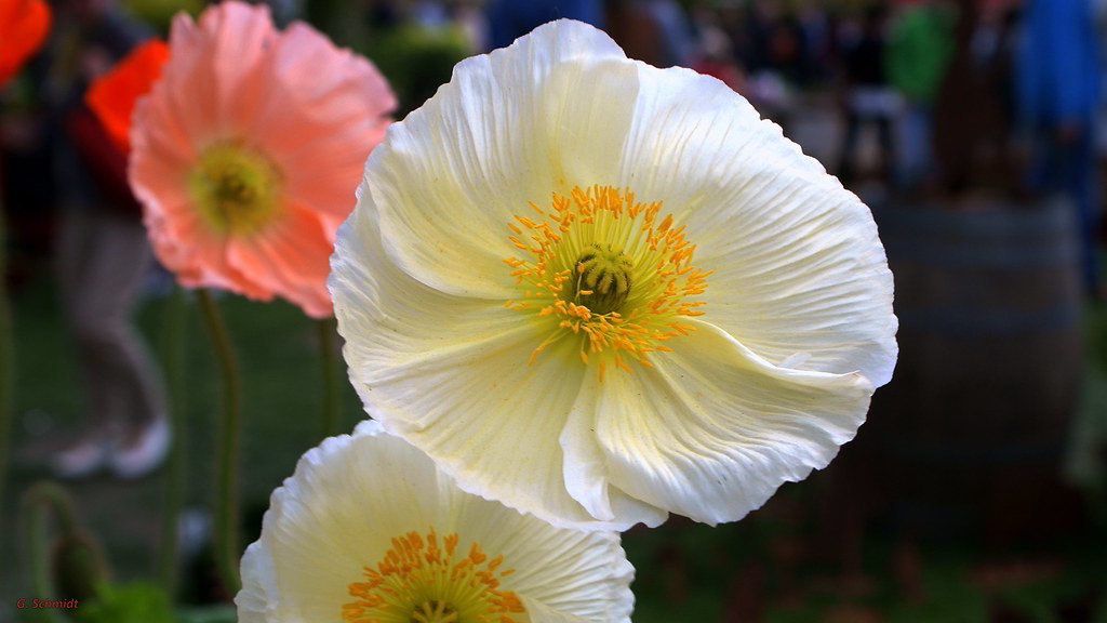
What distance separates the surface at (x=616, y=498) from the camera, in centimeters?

28.2 cm

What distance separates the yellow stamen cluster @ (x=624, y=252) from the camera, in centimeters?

31.1 cm

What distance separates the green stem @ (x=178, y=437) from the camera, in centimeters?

44.6 cm

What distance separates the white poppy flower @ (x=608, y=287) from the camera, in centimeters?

30.8 cm

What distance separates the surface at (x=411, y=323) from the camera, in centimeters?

29.5 cm

